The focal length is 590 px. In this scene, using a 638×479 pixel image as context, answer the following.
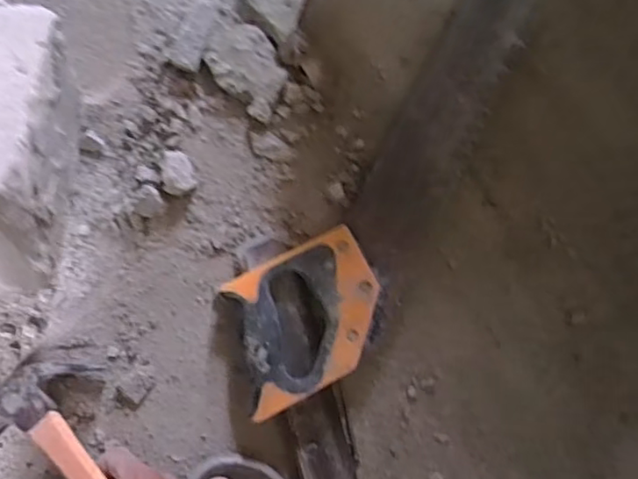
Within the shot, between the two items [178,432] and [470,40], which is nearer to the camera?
[178,432]

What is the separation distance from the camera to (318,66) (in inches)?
20.83

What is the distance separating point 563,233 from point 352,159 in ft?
0.666

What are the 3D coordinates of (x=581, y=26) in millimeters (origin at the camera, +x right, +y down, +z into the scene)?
(238, -195, 582)

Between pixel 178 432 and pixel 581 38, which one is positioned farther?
pixel 581 38

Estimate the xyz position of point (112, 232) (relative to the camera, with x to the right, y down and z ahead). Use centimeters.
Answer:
(-18.0, -0.6, 50.2)

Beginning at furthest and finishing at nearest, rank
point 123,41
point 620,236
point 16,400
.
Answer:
point 620,236
point 123,41
point 16,400

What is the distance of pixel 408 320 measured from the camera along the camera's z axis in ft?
1.764

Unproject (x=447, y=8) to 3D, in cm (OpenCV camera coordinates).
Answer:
(11.4, -21.0, 56.2)

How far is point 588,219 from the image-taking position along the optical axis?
1.894ft

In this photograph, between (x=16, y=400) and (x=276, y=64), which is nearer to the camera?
(x=16, y=400)

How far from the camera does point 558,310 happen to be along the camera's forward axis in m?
0.555

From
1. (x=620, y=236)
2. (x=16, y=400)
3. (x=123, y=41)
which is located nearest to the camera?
(x=16, y=400)

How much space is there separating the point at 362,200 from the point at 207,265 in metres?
0.148

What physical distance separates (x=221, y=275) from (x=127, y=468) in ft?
0.570

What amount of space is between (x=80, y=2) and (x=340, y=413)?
1.413 feet

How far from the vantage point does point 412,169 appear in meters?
0.533

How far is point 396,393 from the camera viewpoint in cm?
53.2

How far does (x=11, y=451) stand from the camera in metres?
0.477

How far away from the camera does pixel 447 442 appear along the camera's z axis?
53.0 cm

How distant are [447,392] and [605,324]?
15.0cm

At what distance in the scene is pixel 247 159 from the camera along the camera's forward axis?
0.527 meters

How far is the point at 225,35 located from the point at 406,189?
0.208 metres
